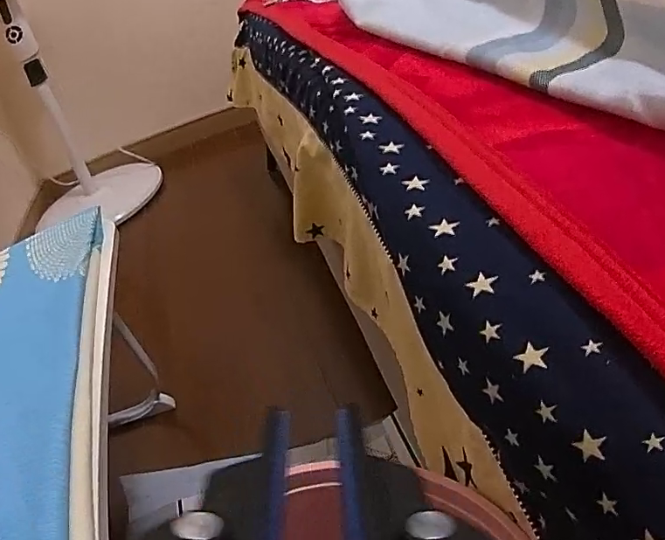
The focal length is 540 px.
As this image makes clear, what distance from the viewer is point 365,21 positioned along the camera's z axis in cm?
43.9

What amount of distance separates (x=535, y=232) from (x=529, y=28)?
0.21m

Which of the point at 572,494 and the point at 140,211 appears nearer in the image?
the point at 572,494

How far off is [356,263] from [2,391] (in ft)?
1.06

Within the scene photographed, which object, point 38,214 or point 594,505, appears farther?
point 38,214

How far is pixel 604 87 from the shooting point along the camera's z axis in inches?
9.39

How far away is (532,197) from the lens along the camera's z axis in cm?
21.7

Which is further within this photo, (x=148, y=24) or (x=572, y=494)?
(x=148, y=24)

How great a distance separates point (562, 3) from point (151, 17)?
53.00 inches

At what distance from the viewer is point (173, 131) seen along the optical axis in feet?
5.08

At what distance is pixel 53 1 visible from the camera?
1.21 m

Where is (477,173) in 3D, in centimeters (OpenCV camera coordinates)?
(6.9, -4.6, 24.5)

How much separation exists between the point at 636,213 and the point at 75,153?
55.33 inches

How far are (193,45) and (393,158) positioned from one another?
135.4 centimetres

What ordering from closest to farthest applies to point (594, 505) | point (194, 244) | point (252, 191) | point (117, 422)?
point (594, 505) → point (117, 422) → point (194, 244) → point (252, 191)

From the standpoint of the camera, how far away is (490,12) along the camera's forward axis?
0.37m

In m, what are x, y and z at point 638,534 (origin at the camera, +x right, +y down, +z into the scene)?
(0.096, 0.080, 0.132)

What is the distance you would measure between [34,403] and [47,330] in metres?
0.09

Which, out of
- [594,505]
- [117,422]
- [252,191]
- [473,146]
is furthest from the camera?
[252,191]

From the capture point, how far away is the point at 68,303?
0.45 m

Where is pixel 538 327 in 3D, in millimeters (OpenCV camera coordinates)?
(75, 20, 184)

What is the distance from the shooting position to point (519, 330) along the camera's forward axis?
191 mm

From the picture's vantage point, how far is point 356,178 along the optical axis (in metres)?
0.37
